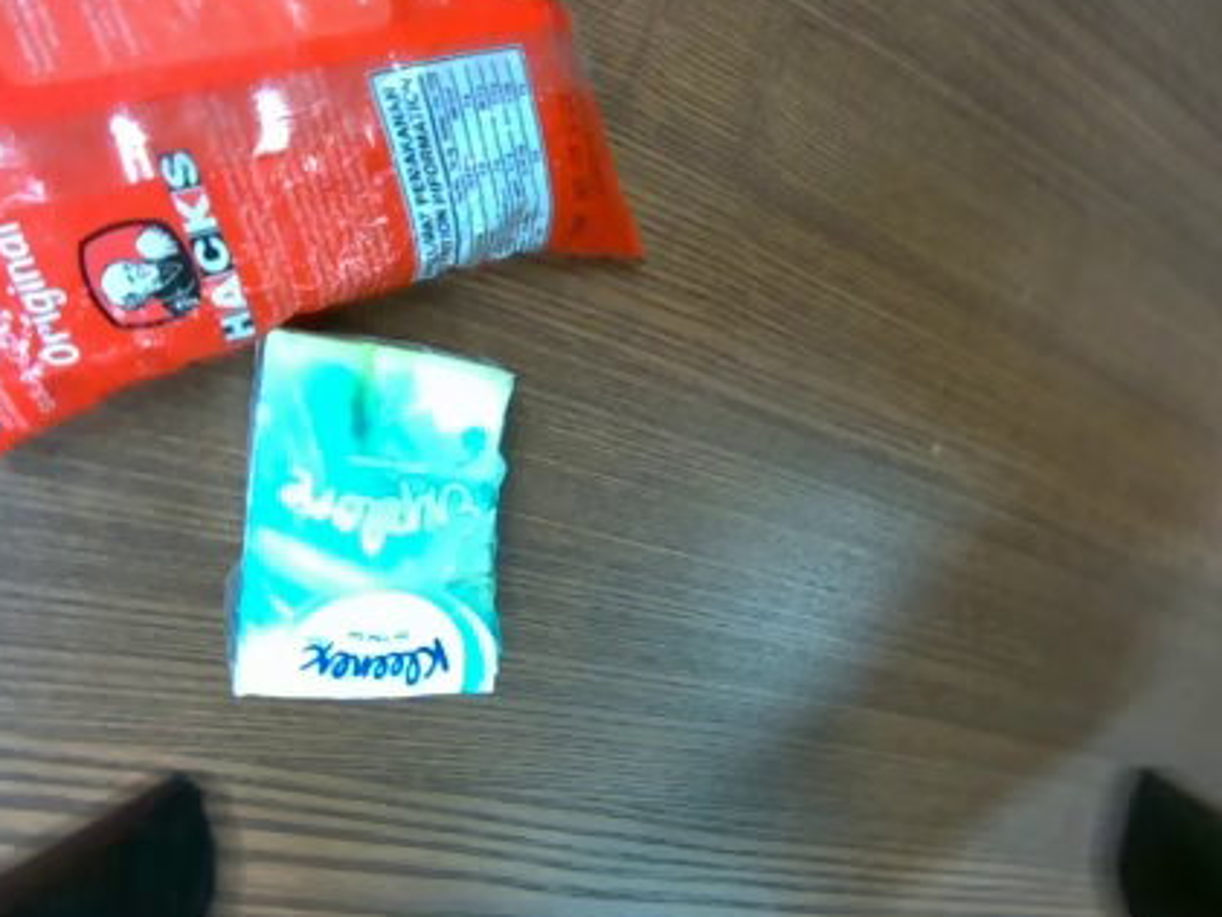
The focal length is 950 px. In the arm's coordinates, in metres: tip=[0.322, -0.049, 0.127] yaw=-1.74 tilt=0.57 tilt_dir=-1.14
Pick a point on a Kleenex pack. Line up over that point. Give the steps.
Kleenex pack: at (375, 515)
Where the gripper would land: (406, 582)
Offset right in the image ≈ -0.005 m
Offset up in the image ≈ 0.014 m
Image right, in the arm's axes = (cos(yaw), sin(yaw)) = (cos(-1.74), sin(-1.74)) = (-0.168, -0.986)
Image up, in the arm's axes = (-sin(yaw), cos(yaw)) = (0.986, -0.168)
Move = offset right * image right + offset up * image up = -0.005 * (-0.168, -0.986) + 0.014 * (0.986, -0.168) = (0.015, 0.003) m
New position = tip + move = (0.322, -0.049) + (0.015, 0.003) = (0.337, -0.046) m
Distance to move = sqrt(0.015^2 + 0.003^2) = 0.015 m
Lined up to begin with (within 0.02 m)? 0.015 < 0.02, so yes
